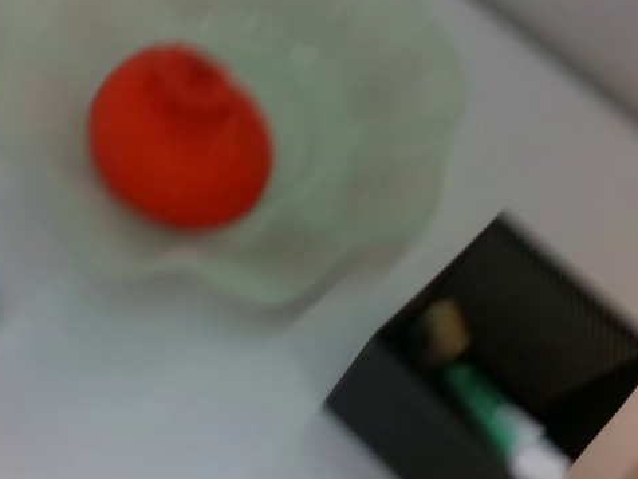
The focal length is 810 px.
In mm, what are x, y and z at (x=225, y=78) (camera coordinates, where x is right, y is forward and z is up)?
(-42, 362, 72)

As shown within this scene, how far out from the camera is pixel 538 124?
460mm

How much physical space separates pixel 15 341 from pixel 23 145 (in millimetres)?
87

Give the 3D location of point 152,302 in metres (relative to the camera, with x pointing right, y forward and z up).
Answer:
(-0.078, 0.378, -0.030)

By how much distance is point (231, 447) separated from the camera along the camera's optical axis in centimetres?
35.7

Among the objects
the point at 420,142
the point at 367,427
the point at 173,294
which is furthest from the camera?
the point at 420,142

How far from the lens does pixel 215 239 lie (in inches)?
15.34

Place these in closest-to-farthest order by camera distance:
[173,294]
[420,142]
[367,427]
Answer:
1. [367,427]
2. [173,294]
3. [420,142]

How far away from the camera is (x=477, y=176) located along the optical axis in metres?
0.44

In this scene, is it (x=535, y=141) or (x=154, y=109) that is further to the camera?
(x=535, y=141)

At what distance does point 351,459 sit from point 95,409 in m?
0.12

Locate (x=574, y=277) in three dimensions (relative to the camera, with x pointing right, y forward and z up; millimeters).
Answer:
(92, 299, -14)

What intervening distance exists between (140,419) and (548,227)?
0.755 ft

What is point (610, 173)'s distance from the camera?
45.4cm

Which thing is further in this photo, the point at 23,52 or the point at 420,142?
the point at 420,142

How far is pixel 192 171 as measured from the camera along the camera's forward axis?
35.0 centimetres

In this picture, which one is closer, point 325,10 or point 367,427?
point 367,427

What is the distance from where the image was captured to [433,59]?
0.46 metres

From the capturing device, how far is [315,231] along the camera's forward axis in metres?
0.40

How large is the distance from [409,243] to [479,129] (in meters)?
0.09

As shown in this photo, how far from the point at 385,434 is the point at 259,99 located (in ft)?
0.63

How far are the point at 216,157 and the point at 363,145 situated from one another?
10.2cm

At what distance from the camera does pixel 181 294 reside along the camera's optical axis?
382 millimetres
